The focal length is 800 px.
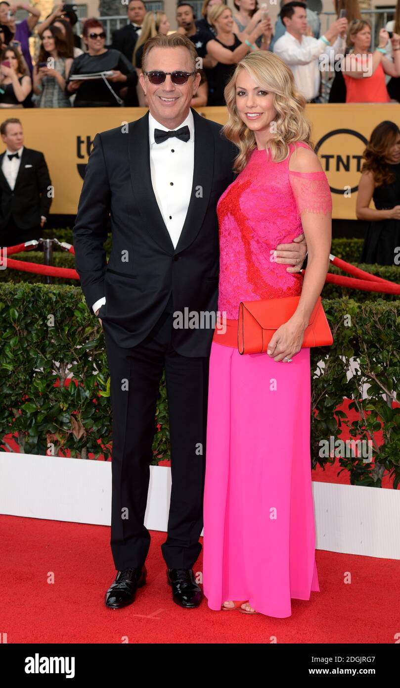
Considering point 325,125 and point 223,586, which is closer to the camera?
point 223,586

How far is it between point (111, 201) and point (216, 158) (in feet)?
1.53

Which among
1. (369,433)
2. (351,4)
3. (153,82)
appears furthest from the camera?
(351,4)

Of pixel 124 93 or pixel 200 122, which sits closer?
pixel 200 122

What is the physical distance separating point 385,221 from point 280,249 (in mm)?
4704

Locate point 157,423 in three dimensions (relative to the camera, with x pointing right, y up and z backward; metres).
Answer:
(-0.22, -0.43, -4.28)

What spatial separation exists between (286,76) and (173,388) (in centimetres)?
133

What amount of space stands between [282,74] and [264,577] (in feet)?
6.45

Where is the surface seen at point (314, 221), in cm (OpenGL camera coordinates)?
(43, 46, -301)

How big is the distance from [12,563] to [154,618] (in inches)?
34.9

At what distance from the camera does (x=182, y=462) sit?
3.49 metres

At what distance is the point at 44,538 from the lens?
13.5 ft

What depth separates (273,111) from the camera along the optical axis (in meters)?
3.02

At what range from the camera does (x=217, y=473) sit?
3297 millimetres

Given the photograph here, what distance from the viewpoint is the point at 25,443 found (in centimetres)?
453

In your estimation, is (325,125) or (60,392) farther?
(325,125)

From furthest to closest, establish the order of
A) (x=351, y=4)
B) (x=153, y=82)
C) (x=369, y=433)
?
(x=351, y=4) → (x=369, y=433) → (x=153, y=82)

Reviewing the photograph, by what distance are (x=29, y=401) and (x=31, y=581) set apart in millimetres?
1153

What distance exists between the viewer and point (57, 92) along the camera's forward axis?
35.0 ft

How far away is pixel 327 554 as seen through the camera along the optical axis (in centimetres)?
399

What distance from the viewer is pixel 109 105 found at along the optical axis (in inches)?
400

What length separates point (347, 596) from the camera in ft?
11.5

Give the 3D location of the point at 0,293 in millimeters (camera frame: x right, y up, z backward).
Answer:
(-1092, 278, -4387)
